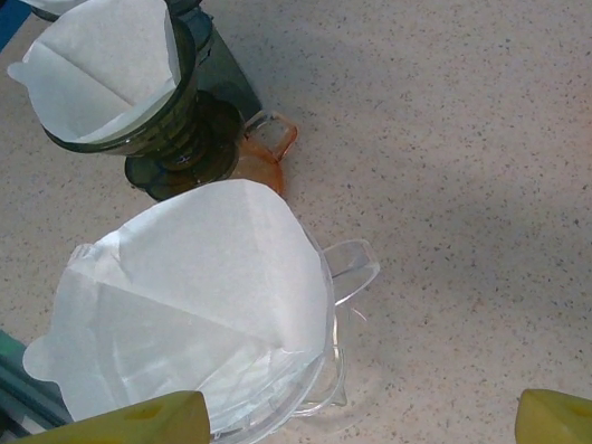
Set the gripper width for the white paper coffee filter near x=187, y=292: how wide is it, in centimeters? About 10.4 cm across.
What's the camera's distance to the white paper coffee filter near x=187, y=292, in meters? Around 0.190 m.
